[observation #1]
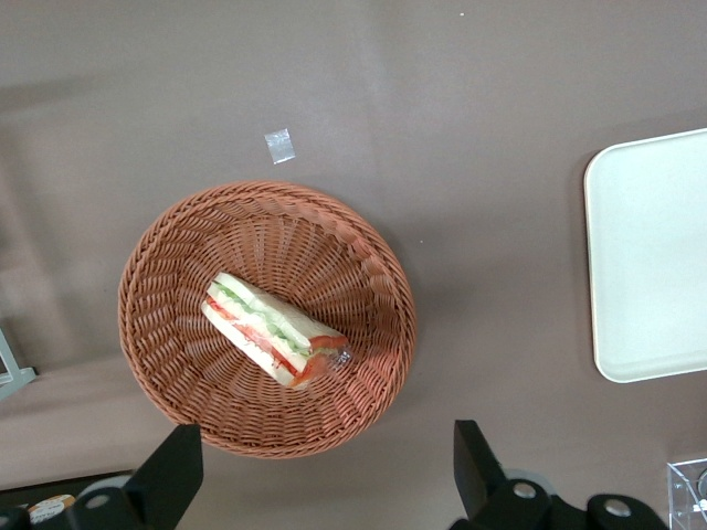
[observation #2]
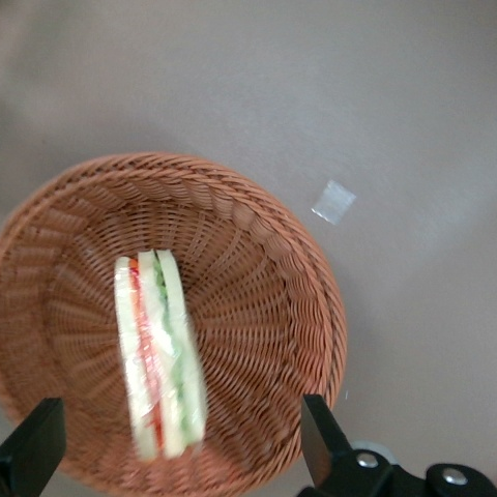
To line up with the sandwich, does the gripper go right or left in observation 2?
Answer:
Left
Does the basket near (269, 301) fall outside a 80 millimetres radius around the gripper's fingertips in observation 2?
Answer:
Yes
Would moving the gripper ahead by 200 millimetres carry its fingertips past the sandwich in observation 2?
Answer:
Yes
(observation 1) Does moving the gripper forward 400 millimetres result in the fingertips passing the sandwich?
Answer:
Yes
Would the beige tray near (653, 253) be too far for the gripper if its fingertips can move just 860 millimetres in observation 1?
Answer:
No
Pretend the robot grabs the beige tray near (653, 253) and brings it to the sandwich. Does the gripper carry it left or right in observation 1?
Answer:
Left
